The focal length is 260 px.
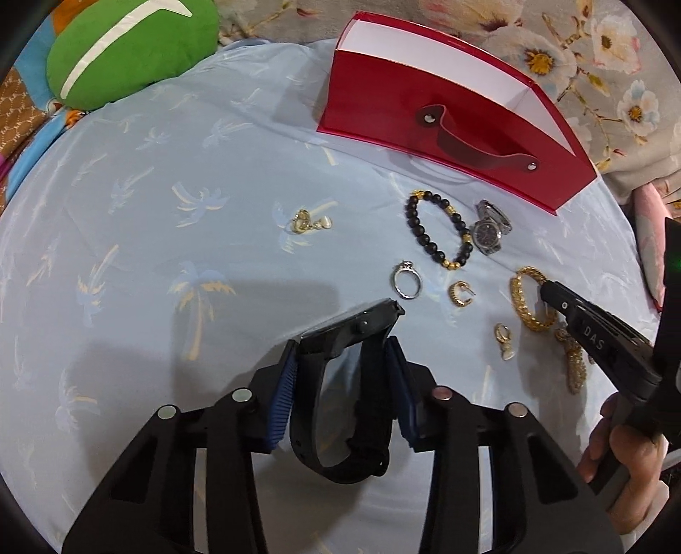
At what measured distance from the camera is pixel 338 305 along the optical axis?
0.483 feet

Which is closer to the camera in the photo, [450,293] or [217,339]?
[217,339]

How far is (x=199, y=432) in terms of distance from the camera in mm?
63

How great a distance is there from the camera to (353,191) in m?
0.192

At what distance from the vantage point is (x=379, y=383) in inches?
4.50

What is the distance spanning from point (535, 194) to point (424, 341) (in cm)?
25.7

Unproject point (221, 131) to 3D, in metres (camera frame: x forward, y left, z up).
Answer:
(0.206, 0.115, 0.140)

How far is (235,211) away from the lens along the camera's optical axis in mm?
165

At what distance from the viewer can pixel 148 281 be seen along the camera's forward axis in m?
0.130

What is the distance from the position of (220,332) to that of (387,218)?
0.442ft

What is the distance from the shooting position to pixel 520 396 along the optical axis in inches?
5.38

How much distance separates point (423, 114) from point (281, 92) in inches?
7.19

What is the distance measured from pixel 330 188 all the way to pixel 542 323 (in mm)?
202

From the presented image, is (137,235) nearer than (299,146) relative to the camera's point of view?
Yes

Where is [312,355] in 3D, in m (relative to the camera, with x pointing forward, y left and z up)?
(0.105, 0.012, -0.032)

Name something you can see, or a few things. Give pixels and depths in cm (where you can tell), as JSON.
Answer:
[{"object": "green cushion", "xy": [127, 47]}, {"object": "pale blue palm-print sheet", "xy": [170, 238], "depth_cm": 14.6}]

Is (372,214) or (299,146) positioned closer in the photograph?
(372,214)

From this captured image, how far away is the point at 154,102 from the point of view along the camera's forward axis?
0.231 metres
